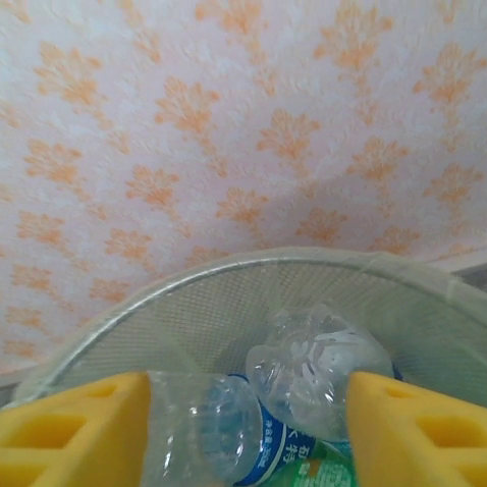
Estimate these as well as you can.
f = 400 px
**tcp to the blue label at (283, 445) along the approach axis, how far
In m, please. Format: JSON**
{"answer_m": 0.08}

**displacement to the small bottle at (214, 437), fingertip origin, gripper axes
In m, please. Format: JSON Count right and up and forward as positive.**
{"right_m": -0.02, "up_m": -0.12, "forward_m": 0.08}

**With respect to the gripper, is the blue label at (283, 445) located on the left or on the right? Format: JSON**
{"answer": "right"}

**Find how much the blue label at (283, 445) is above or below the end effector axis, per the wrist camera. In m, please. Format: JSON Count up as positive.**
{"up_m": -0.12}

